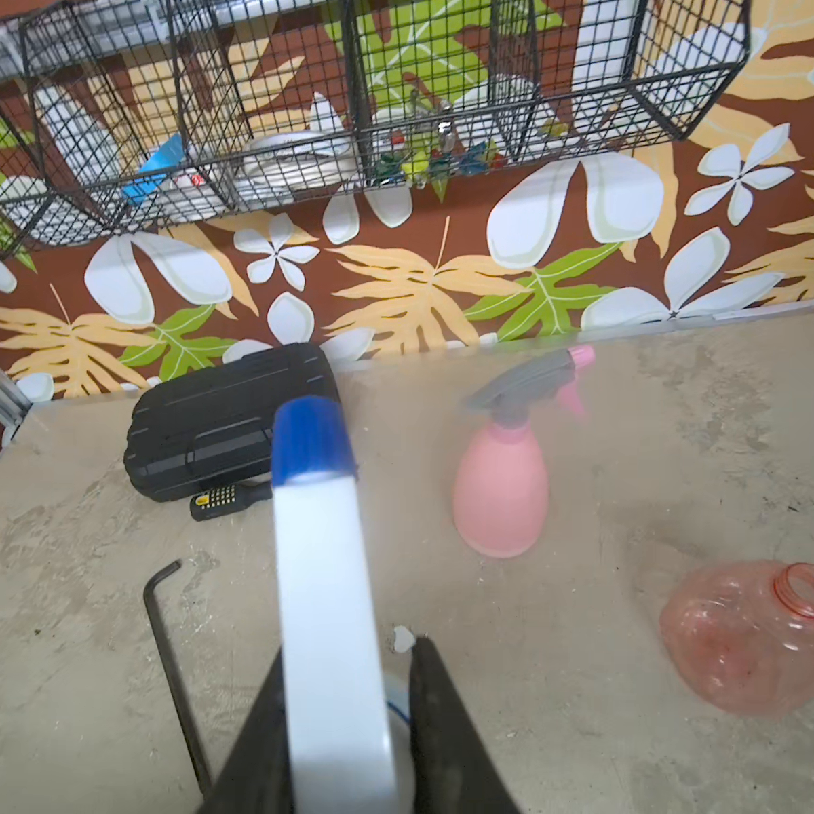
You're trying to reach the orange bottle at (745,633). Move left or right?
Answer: Right
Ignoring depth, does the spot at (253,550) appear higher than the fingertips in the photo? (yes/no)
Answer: Yes
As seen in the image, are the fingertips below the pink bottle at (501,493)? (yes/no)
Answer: Yes
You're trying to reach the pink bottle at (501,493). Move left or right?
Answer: Right
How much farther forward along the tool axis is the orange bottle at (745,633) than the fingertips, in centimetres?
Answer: Around 14.0 cm
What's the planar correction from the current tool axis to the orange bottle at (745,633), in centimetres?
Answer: 25.1 cm to the right, then 16.4 cm down
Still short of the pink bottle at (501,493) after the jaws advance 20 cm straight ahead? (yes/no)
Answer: Yes
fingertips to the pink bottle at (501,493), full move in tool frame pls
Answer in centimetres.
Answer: 12.0 cm to the right, then 13.9 cm down, then 24.4 cm forward
